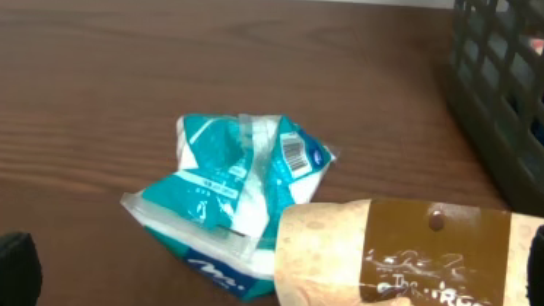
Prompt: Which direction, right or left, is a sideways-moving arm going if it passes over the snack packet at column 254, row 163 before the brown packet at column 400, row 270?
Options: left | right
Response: right

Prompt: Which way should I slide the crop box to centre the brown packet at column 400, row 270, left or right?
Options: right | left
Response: right

